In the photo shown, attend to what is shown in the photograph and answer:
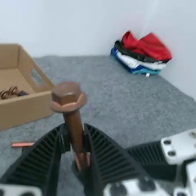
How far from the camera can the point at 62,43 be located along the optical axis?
23.02 inches

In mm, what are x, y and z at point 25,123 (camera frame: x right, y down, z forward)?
(-134, 46, 333)

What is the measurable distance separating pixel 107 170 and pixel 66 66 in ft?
1.638

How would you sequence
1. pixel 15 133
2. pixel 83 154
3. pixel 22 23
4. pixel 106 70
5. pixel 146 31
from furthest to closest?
pixel 146 31, pixel 106 70, pixel 22 23, pixel 15 133, pixel 83 154

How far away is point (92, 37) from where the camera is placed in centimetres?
65.0

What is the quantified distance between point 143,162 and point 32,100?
21.7cm

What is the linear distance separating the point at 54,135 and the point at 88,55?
60.0 centimetres

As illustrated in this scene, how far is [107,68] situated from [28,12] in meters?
0.302

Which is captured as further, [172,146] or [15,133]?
[15,133]

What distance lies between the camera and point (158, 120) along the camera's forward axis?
0.500 metres

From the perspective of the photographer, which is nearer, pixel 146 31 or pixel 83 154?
pixel 83 154

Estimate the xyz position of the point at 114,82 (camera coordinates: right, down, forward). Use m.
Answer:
(0.053, -0.048, 0.584)

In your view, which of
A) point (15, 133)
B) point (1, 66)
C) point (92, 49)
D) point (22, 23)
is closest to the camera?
point (15, 133)

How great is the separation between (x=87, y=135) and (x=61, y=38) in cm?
51.2

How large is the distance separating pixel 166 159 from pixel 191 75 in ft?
2.034

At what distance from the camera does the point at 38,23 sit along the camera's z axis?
494mm

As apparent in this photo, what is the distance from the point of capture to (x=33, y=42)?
52.0 cm

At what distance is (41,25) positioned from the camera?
1.649 feet

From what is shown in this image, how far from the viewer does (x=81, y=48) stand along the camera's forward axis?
646mm

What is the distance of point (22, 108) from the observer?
0.302 metres

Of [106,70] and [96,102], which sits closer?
[96,102]

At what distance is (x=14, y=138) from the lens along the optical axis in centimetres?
30.6

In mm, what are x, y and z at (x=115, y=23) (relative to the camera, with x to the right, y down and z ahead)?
(63, -269, 677)
